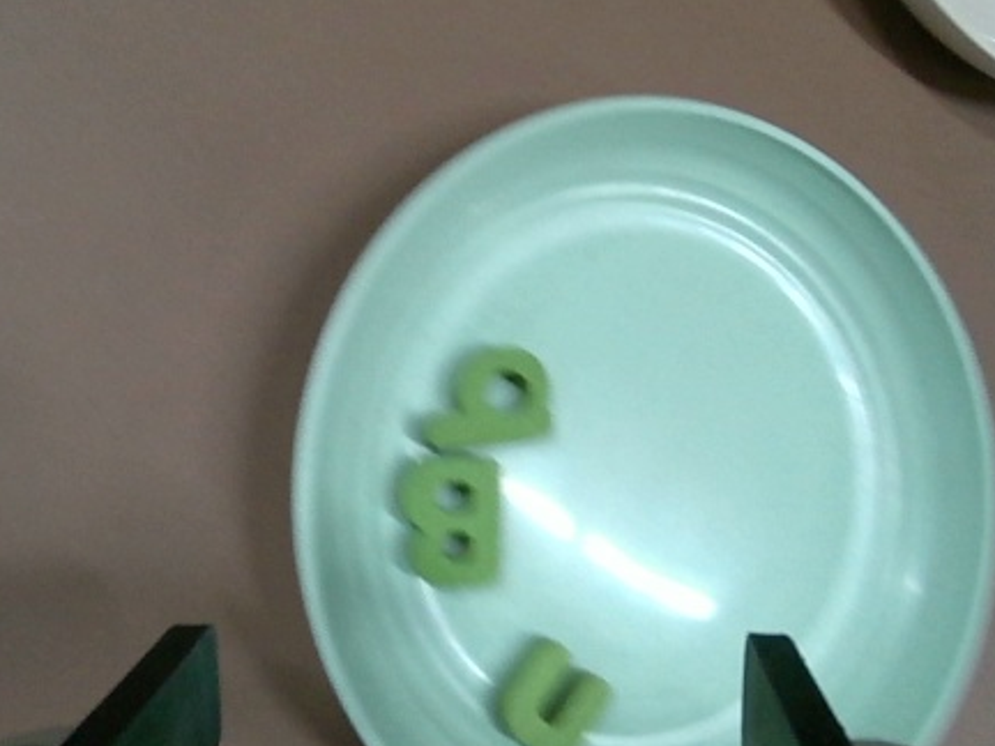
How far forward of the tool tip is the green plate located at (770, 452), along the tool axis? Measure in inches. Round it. 4
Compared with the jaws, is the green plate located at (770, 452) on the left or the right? right
